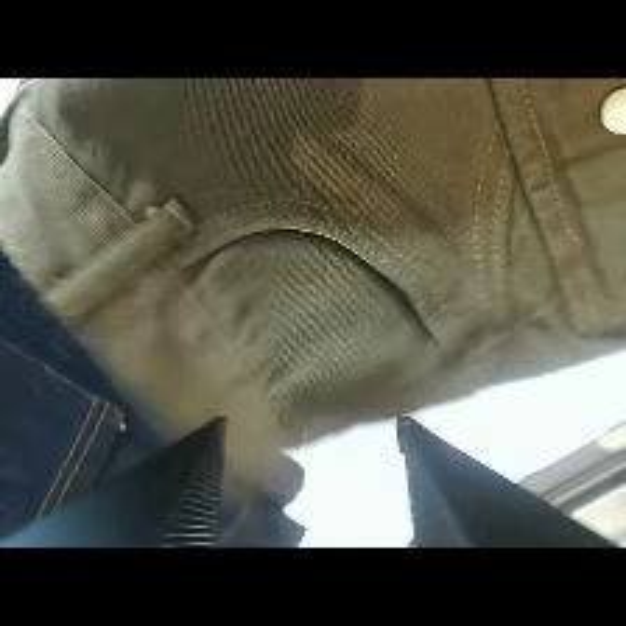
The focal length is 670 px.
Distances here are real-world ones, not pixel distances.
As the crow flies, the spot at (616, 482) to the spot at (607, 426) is 3.8 centimeters.
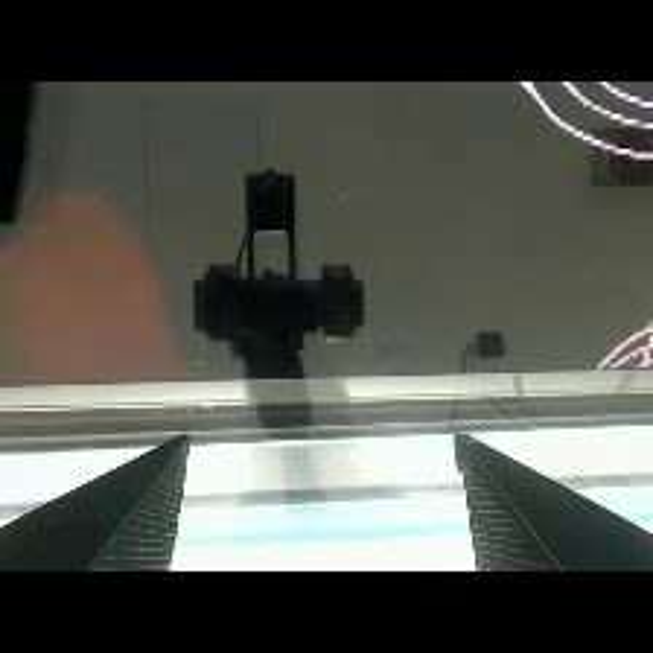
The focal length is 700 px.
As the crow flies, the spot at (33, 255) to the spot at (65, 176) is 4.0 centimeters.
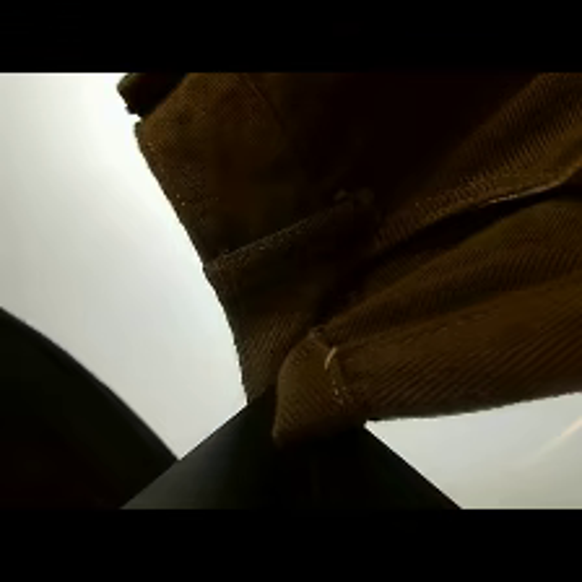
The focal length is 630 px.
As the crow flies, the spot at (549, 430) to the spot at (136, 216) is 22.2 centimeters.
